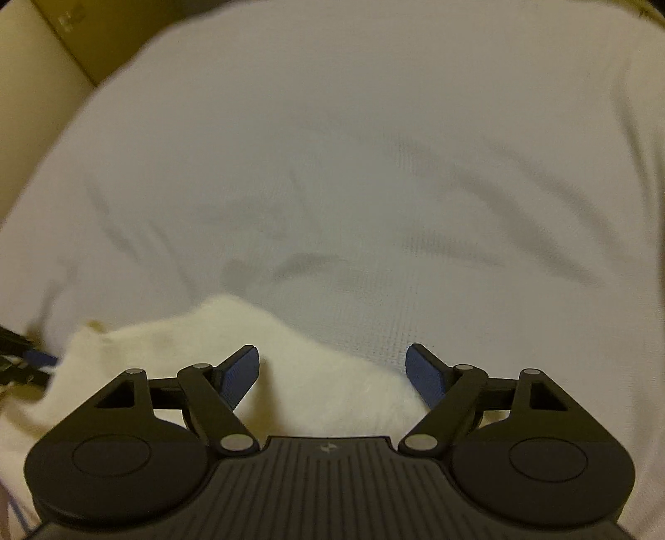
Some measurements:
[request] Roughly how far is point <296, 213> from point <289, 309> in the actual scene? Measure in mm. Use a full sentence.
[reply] As the crow flies, point <296, 213> to point <289, 309> is 61 mm.
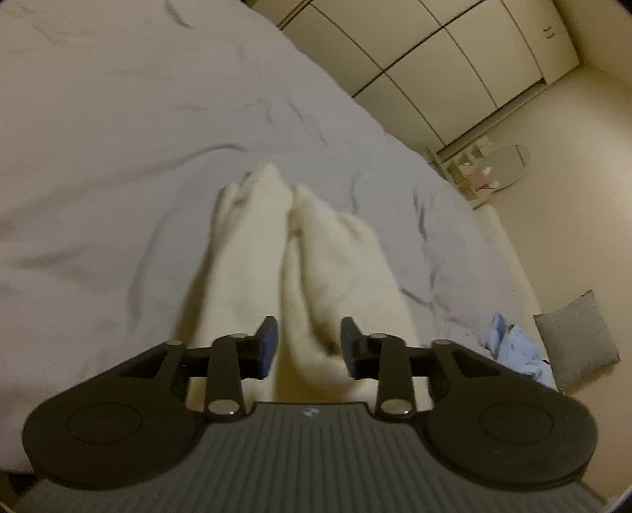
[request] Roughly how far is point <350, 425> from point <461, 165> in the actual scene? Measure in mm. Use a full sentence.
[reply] As the crow flies, point <350, 425> to point <461, 165> is 2367 mm.
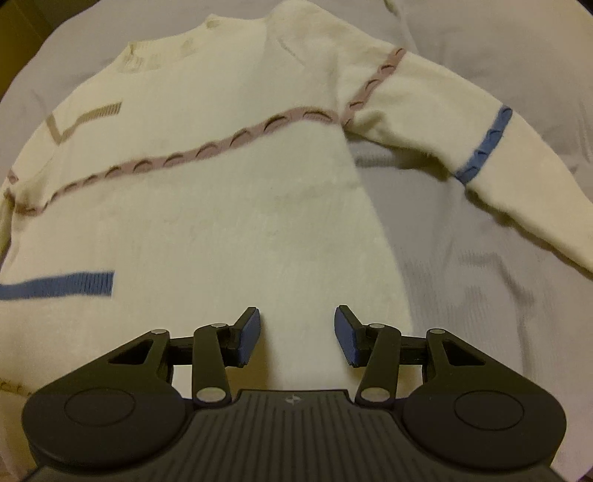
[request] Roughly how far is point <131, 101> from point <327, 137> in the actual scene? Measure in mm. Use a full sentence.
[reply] As the crow flies, point <131, 101> to point <327, 137> is 255 mm.
